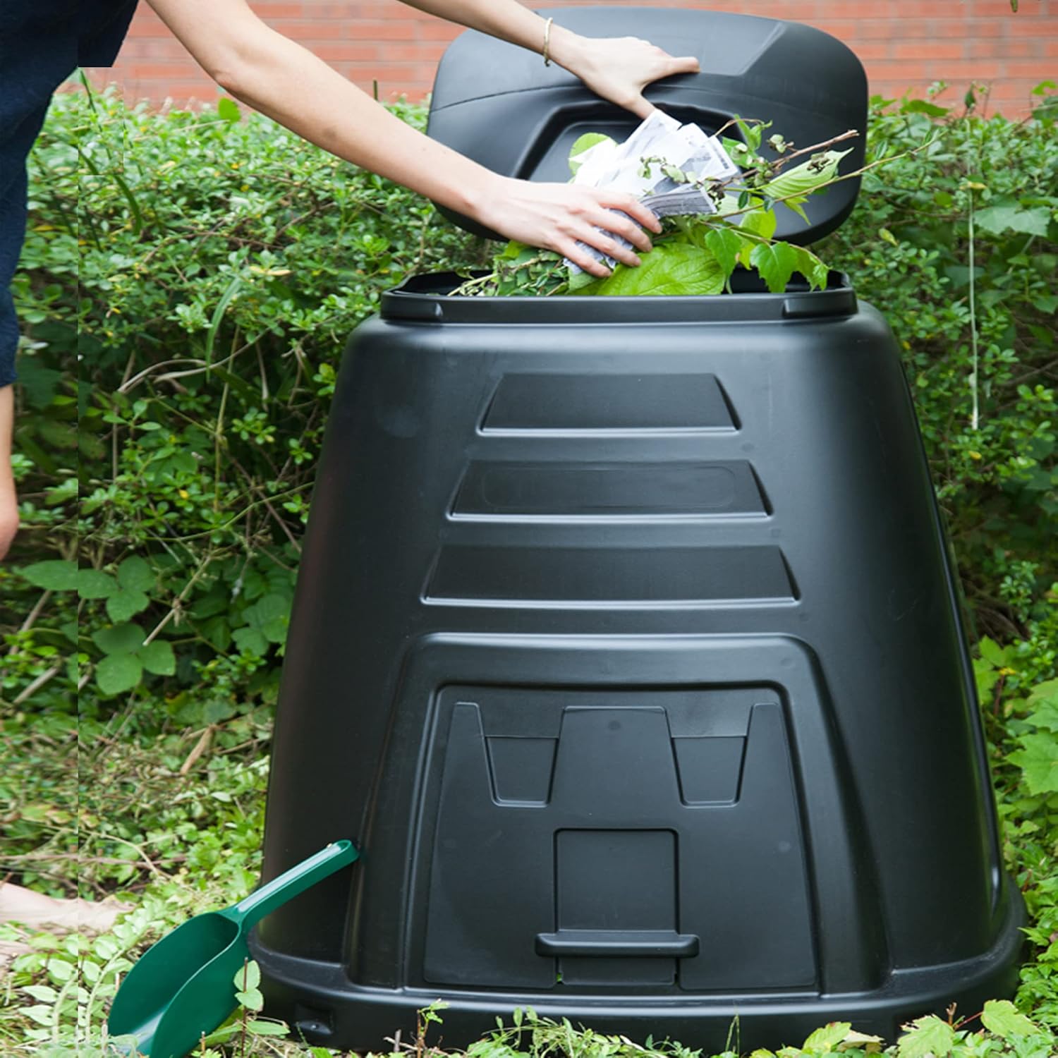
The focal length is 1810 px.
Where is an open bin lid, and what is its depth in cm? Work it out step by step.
Location: (726, 87)
Edge pixels: (434, 96), (865, 96)
Span in pixels = 865 - 434 = 431 px
Actual span ≈ 47.9 cm
Depth = focal length × actual span / span in pixels = 1810 × 47.9 / 431 = 201.2 cm
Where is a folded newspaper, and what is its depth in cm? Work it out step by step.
Location: (651, 167)
Edge pixels: (575, 182), (725, 150)
Span in pixels = √((725 - 575)² + (182 - 150)²) = 153 px
Actual span ≈ 15.3 cm
Depth = focal length × actual span / span in pixels = 1810 × 15.3 / 153 = 181.0 cm
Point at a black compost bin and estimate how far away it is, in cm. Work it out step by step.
Location: (630, 637)
Edge pixels: (630, 15), (630, 1030)
Span in pixels = 1030 - 15 = 1015 px
Actual span ≈ 93.8 cm
Depth = focal length × actual span / span in pixels = 1810 × 93.8 / 1015 = 167.3 cm
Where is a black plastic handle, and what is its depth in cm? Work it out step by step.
Location: (617, 944)
Edge pixels: (537, 941), (697, 944)
Span in pixels = √((697 - 537)² + (944 - 941)²) = 160 px
Actual span ≈ 14.9 cm
Depth = focal length × actual span / span in pixels = 1810 × 14.9 / 160 = 168.6 cm
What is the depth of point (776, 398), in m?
1.637
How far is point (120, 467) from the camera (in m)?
2.544
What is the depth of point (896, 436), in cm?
169.2
